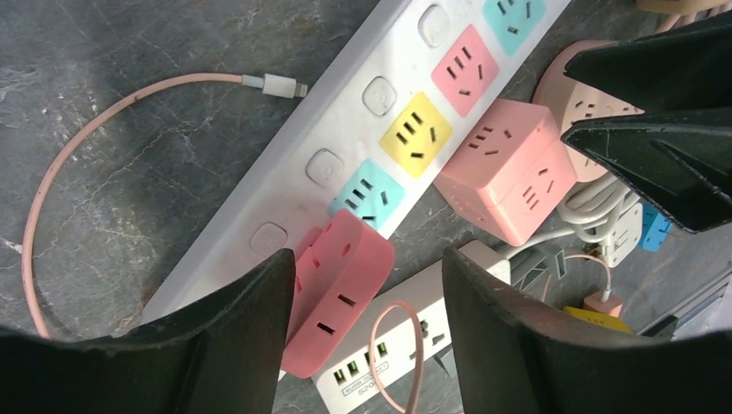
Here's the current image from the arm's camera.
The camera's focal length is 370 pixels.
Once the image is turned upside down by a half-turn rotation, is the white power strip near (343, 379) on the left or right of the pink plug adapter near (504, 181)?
Right.

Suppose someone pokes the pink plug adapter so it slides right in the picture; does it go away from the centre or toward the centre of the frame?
Away from the centre.

